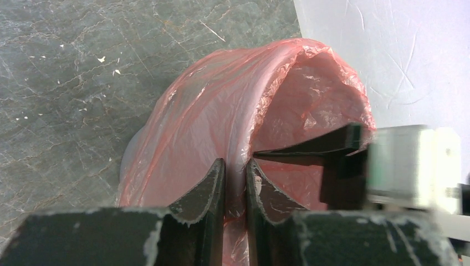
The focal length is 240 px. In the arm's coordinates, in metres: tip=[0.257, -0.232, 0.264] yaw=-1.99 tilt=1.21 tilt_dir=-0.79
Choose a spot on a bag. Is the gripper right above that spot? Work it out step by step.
Bag: pixel (221, 100)
Where the gripper would land: (200, 165)
Error right in the image ≈ 0.000 m
Error up in the image ≈ 0.045 m
Image right, in the arm's axes = (cos(yaw), sin(yaw)) = (cos(-1.99), sin(-1.99)) = (-0.407, -0.913)
Image up, in the arm's axes = (-sin(yaw), cos(yaw)) = (0.913, -0.407)
Move = error right * image right + error up * image up = 0.000 * (-0.407, -0.913) + 0.045 * (0.913, -0.407) = (0.041, -0.018) m
New position = tip + move = (0.257, -0.232) + (0.041, -0.018) = (0.298, -0.250) m
Distance to move = sqrt(0.041^2 + (-0.018)^2) = 0.045 m
Lined up (within 0.02 m)? 0.045 >= 0.02, so no
